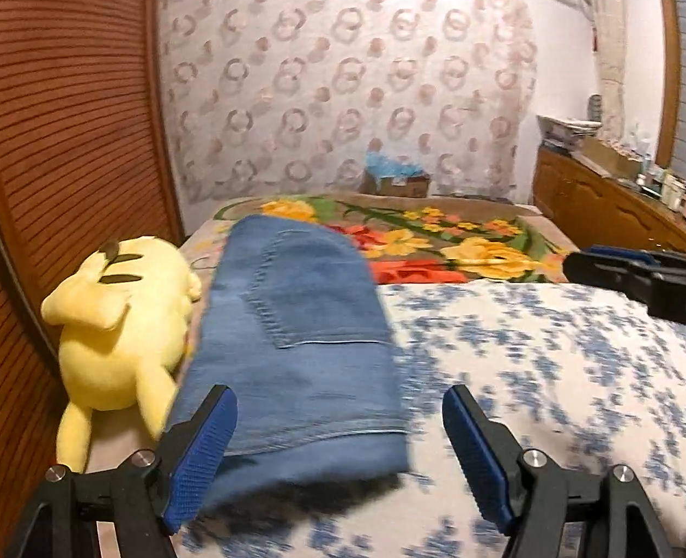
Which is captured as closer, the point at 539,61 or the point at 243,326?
the point at 243,326

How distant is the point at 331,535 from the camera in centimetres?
15.4

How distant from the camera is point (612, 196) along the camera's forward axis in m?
1.270

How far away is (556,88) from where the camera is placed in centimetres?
162.1

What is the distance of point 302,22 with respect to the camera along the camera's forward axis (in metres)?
1.436

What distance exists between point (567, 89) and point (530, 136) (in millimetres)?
481

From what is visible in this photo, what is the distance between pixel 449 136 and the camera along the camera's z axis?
1835mm

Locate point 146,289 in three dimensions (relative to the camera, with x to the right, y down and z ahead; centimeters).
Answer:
(-32.5, 1.2, 49.2)

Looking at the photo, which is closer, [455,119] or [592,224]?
[592,224]

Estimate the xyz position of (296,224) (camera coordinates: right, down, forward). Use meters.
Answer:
(-0.046, -0.055, 0.334)

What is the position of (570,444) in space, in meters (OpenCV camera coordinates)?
(0.177, 0.123, 0.193)

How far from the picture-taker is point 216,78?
154.8 centimetres

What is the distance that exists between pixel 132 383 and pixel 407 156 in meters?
1.885

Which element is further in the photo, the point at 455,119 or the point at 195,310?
the point at 455,119

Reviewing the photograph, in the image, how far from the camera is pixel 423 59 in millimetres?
1592

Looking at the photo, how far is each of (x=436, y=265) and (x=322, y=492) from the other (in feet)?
2.654

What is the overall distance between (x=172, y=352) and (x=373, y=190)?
5.125ft

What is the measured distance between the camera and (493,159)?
188.1 centimetres

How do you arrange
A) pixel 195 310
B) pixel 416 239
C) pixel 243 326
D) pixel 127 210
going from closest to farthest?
1. pixel 243 326
2. pixel 195 310
3. pixel 127 210
4. pixel 416 239

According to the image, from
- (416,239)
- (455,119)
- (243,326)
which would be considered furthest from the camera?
(455,119)

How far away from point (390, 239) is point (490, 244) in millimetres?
343

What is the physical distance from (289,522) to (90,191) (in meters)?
0.764

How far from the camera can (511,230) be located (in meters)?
1.182
